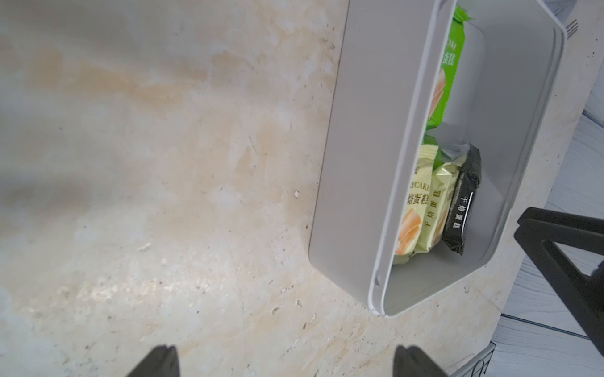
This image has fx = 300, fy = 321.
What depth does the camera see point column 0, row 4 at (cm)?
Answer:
Approx. 7.9 cm
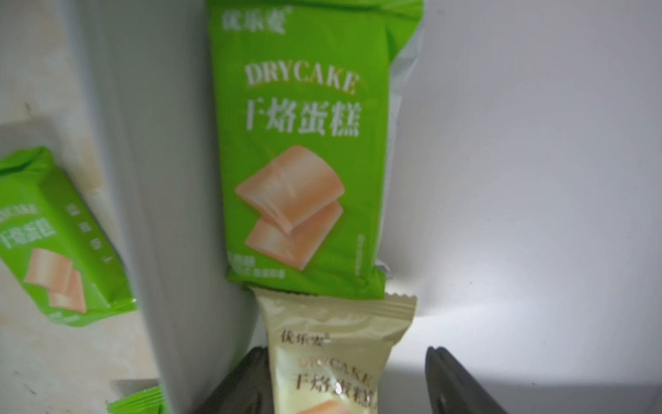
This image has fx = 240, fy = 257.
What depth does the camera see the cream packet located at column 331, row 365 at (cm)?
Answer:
Approx. 7.3 cm
